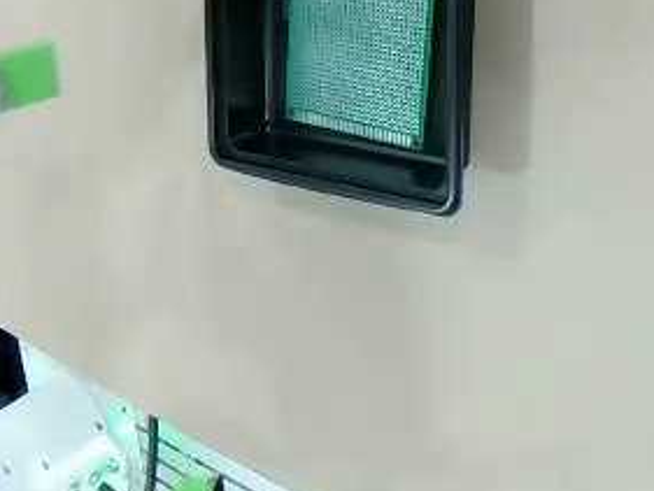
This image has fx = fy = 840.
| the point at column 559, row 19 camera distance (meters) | 0.296 |
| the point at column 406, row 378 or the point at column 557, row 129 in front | point at column 557, row 129 |
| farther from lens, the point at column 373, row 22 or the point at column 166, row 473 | point at column 166, row 473 |
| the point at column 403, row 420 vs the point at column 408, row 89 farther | point at column 403, row 420 |
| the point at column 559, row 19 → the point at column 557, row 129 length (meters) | 0.042 |
